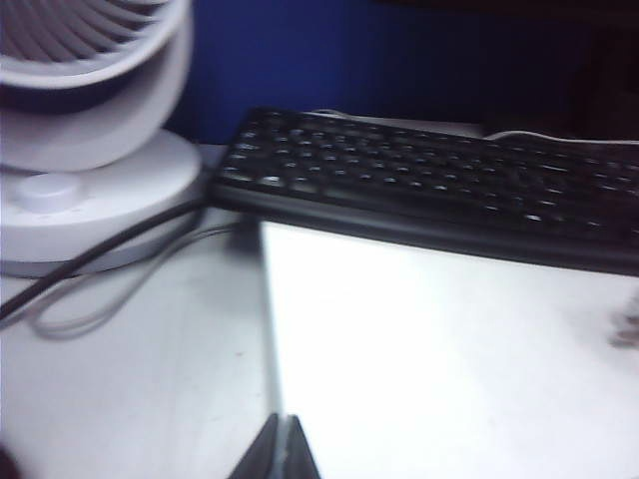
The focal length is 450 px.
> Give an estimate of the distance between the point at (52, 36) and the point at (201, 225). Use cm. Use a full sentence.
The distance of the point at (52, 36) from the point at (201, 225) is about 18.0 cm.
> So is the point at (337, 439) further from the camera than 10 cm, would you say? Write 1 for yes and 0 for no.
1
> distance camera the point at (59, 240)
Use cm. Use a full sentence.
In this image, the depth of the point at (59, 240) is roughly 31.0 cm.
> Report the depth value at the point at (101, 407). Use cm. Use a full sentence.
The depth of the point at (101, 407) is 24.3 cm.
